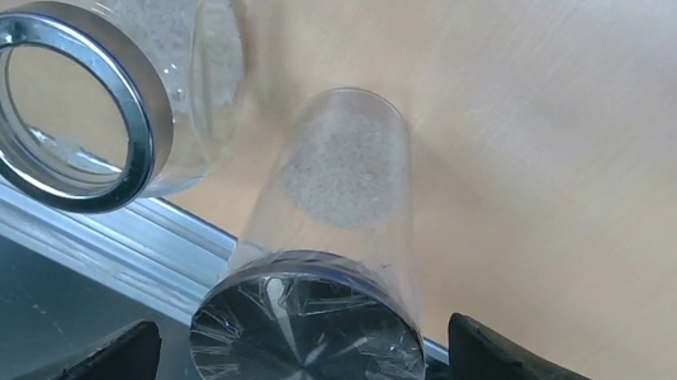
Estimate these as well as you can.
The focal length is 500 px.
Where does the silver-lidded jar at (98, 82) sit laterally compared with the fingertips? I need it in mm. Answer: About 65 mm left, I think.
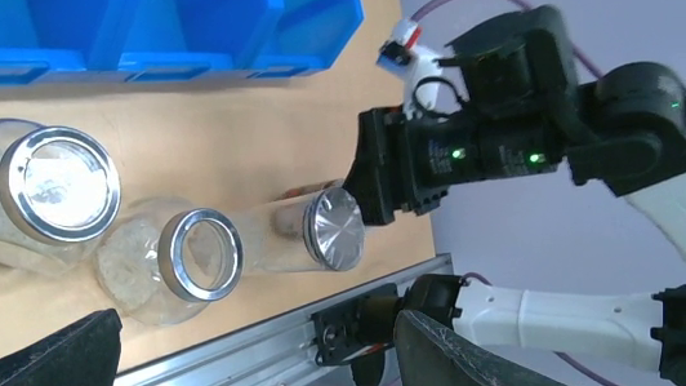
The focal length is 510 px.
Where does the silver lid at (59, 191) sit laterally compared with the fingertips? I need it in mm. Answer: About 119 mm left, I think.
